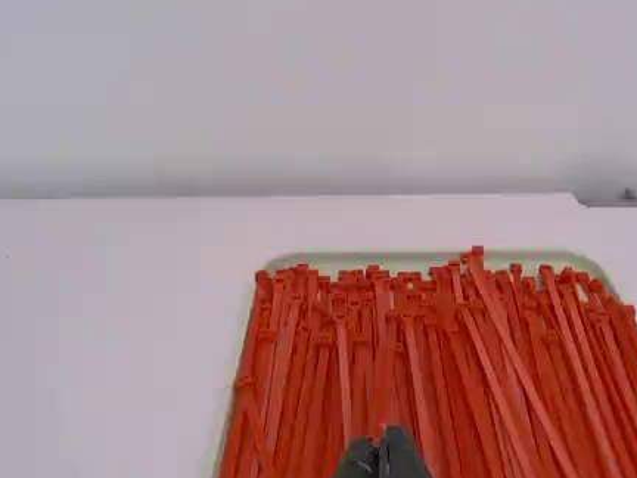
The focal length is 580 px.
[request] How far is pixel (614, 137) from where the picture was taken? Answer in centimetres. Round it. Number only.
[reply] 55
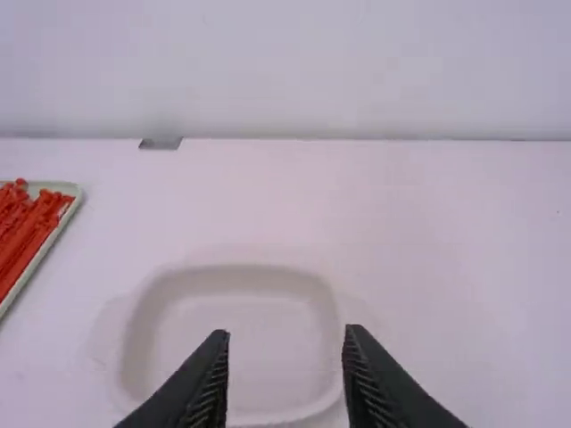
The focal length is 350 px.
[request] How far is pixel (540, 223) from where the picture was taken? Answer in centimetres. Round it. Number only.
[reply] 42
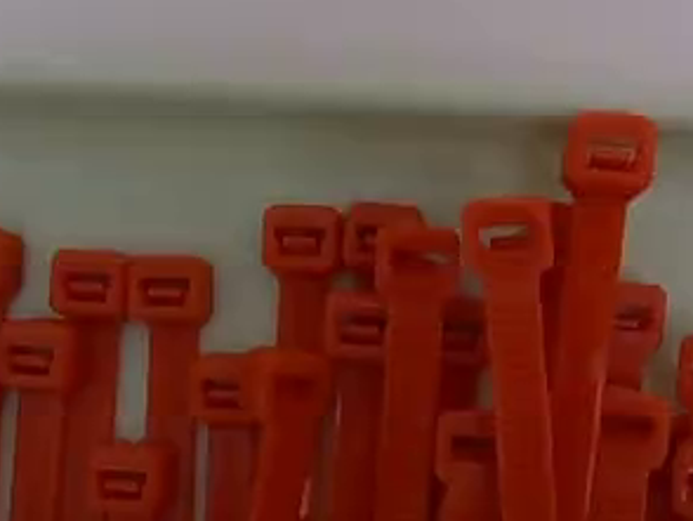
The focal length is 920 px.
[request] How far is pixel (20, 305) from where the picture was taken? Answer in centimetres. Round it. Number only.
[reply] 12
